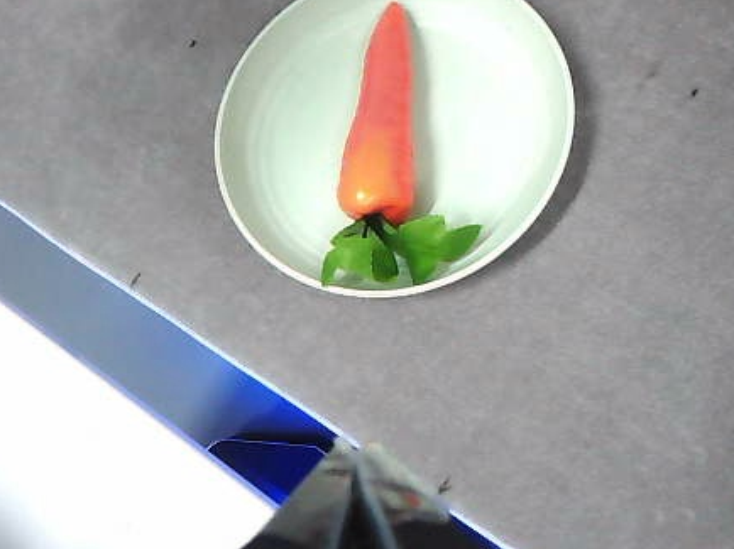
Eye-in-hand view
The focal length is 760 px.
How far apart, point to point, are the carrot at (377,114) and the plate at (479,81) in meters? -> Approximately 0.067 m.
Tell me how far it is between the surface at (262,262) and the surface at (452,485). Report lengths in meters. -> Approximately 0.165 m.
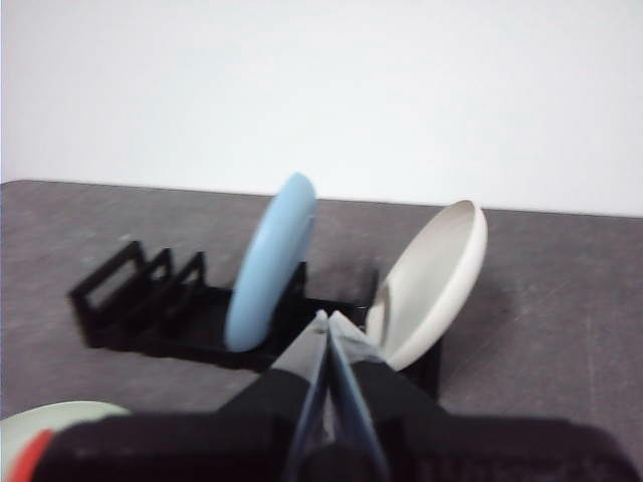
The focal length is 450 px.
How far apart, point to point, are the rack at (131,300) and the surface at (40,127) in meters? -> Approximately 0.566 m.
Tell me how far it is between the surface at (549,36) and the surface at (425,385). Report lengths in meters. -> Approximately 0.532 m.
